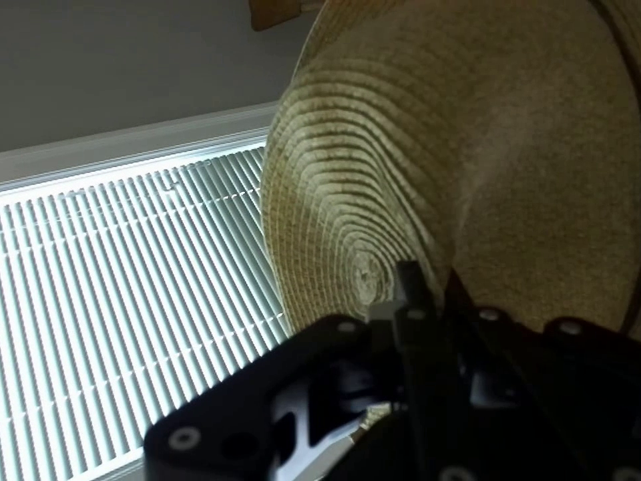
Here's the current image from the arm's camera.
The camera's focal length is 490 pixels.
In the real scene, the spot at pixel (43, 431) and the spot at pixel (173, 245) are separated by 38.4cm, point to point.
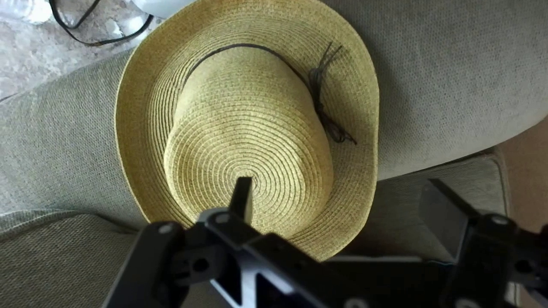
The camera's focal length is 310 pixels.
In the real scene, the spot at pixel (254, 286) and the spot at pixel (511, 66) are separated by 37.1cm, point to point.
